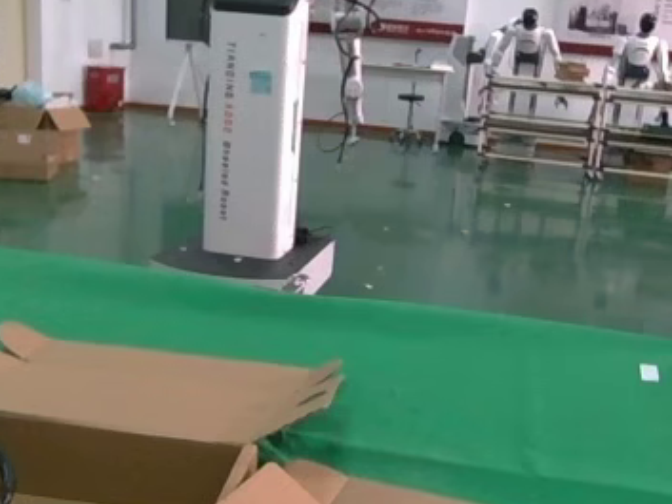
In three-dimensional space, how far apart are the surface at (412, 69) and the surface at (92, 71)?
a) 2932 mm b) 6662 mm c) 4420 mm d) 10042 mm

a) 2932 mm

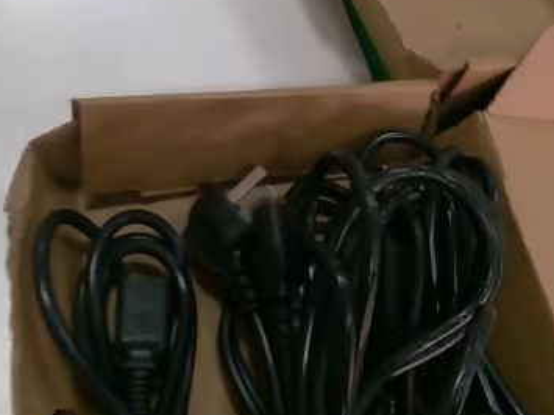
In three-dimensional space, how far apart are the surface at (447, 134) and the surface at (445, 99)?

20 mm

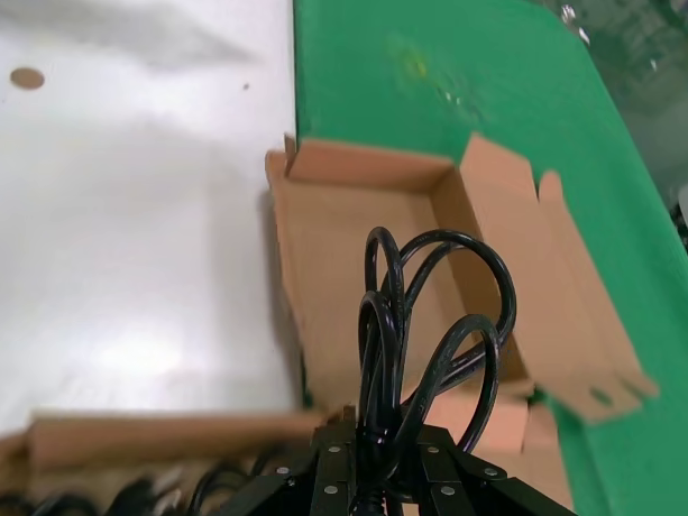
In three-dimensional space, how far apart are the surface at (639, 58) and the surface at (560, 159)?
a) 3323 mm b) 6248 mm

a) 3323 mm

